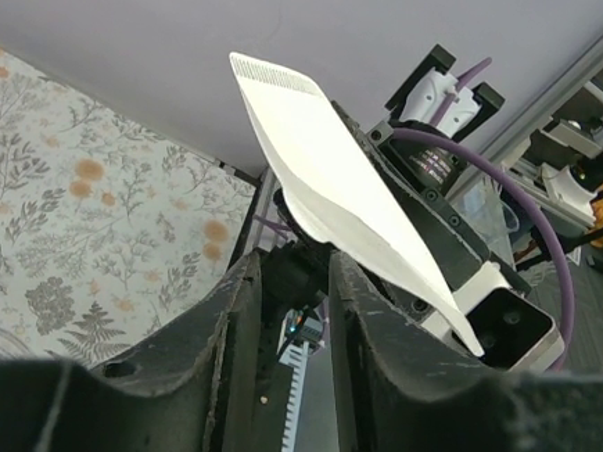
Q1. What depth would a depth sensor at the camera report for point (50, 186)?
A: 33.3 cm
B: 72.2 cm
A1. B

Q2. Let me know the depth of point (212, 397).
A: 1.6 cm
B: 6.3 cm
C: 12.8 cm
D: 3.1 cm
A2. B

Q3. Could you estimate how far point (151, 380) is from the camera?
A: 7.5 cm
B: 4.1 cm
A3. B

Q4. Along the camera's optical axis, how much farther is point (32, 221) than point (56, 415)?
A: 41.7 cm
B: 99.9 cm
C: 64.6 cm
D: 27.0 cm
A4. C

